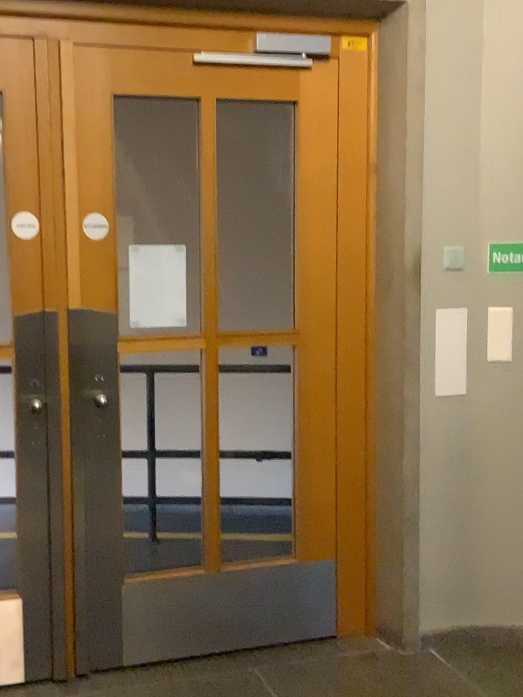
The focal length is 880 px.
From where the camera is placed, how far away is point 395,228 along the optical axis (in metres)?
3.22

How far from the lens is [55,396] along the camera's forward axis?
10.0 ft

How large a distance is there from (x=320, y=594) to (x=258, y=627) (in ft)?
0.90

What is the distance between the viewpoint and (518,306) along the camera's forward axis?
11.0 ft

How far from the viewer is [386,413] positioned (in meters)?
3.32

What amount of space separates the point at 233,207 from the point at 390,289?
1.91 metres

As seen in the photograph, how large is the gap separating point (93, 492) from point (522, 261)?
1.79 meters

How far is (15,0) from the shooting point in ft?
9.04

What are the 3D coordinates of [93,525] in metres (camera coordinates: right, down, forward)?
(-0.60, 0.63, 3.14)

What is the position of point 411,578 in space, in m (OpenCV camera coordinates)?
(0.56, 0.87, 3.37)

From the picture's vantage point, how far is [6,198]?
2.91 m

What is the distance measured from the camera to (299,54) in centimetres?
318

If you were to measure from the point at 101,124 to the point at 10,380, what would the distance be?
0.94m

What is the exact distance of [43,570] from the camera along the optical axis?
10.1 ft

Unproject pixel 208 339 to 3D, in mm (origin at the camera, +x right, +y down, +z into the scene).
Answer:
(-193, -34, 3209)

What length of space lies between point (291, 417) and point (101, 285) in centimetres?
92

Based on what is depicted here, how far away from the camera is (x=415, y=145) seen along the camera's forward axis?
10.5 feet
